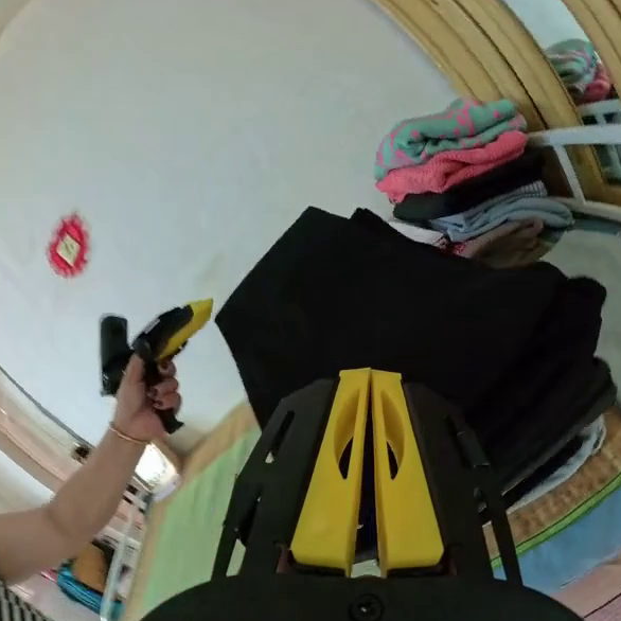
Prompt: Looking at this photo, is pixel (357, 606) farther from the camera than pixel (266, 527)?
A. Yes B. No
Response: B.

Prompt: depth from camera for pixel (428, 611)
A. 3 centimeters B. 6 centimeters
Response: A.

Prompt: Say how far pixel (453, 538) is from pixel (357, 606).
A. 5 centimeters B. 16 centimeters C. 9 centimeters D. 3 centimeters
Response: D.

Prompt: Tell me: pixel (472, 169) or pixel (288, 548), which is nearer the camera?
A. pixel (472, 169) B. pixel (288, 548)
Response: B.

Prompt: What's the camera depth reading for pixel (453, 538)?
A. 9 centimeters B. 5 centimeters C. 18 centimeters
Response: B.

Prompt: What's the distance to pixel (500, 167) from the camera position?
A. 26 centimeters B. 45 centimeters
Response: B.

